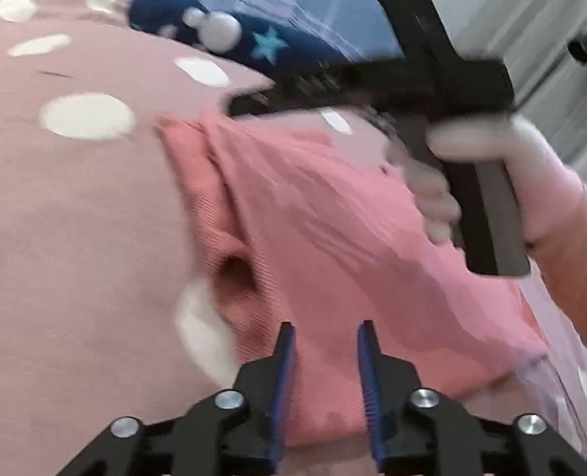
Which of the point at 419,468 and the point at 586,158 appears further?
the point at 586,158

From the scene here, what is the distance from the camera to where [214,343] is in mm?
147

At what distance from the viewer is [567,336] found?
42.6 cm

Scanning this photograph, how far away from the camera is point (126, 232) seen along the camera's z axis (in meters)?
0.162

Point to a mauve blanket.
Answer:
(18,226)

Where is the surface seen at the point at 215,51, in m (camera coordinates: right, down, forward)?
(-0.124, -0.284, 0.478)

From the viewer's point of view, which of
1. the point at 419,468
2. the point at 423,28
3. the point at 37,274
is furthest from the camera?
the point at 423,28

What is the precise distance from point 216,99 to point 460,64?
0.250m

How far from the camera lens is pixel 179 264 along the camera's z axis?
0.167 meters

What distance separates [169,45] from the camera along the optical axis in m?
0.391

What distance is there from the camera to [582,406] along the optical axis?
0.962 ft

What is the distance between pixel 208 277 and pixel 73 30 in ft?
1.254

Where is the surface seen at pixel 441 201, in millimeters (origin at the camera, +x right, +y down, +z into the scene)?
(83, -21, 187)

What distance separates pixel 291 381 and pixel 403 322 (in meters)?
0.131

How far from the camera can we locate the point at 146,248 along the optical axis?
6.39 inches

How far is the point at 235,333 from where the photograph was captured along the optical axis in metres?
0.155

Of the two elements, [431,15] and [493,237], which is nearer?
[431,15]

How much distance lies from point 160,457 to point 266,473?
0.082ft
